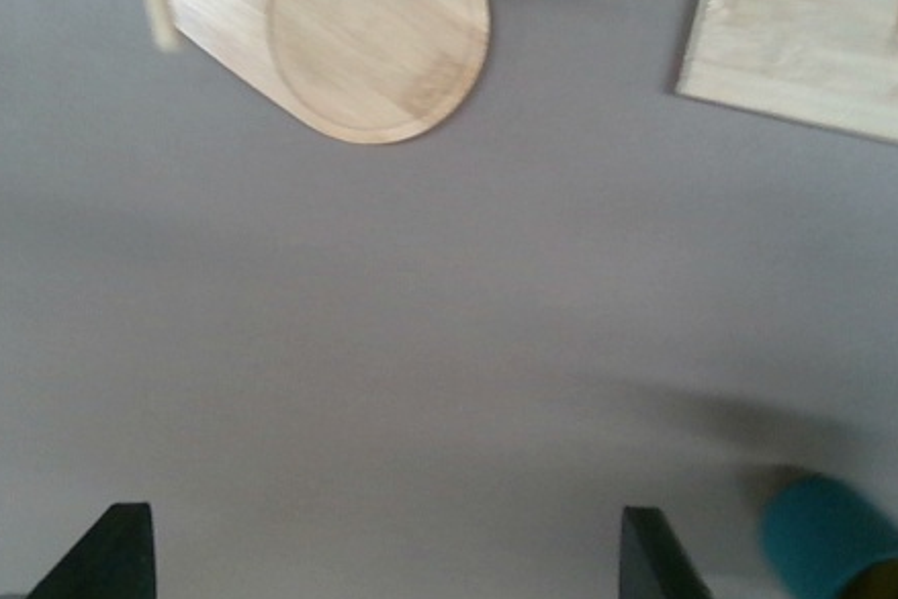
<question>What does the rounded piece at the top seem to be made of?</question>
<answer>It seems to be made of light-coloured wood.</answer>
<question>Does the cup @ (841, 538) lie left or right of the jaws?</question>
<answer>right</answer>
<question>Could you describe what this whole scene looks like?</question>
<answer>The view looks down on a plain, mostly empty grey surface with soft shadows across it. Two pale wooden pieces are partly visible along the top, one rounded and one with a straight-edged corner, and a teal cup-like object sits in the bottom right corner. Two dark gripper fingers poke in from the bottom edge.</answer>
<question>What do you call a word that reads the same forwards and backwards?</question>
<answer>A palindrome</answer>
<question>Along the direction of approach, how far does the cup @ (841, 538) lie ahead of the tips, in m? Just the number.</question>
<answer>0.266</answer>
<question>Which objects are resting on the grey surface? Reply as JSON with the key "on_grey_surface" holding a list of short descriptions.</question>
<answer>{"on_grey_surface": ["light wooden piece with a rounded end", "light wooden piece with a straight-edged corner", "teal cup-like object"]}</answer>
